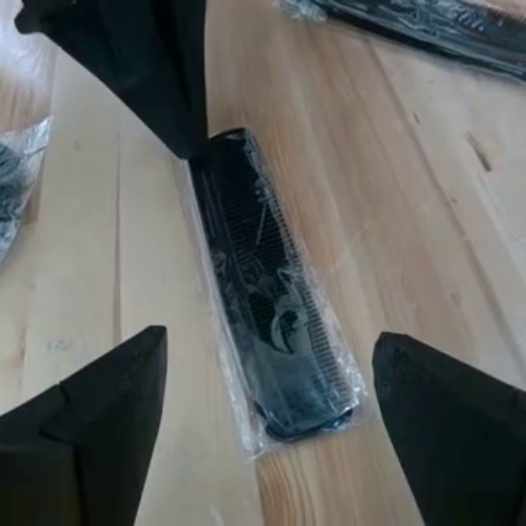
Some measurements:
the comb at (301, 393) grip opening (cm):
3.0
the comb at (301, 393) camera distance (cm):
14.2
